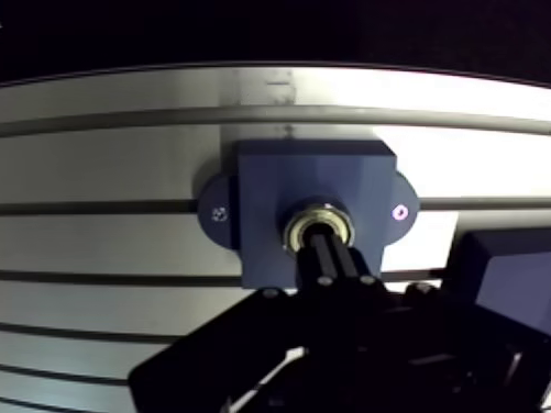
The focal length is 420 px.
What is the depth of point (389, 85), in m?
0.196
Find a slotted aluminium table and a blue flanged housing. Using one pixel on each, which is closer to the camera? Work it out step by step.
Slotted aluminium table: pixel (63, 165), depth ≈ 21.5 cm
Blue flanged housing: pixel (310, 170), depth ≈ 19.3 cm
Comparison: 19.3 < 21.5
Answer: blue flanged housing
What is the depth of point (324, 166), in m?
0.192
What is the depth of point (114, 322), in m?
0.266
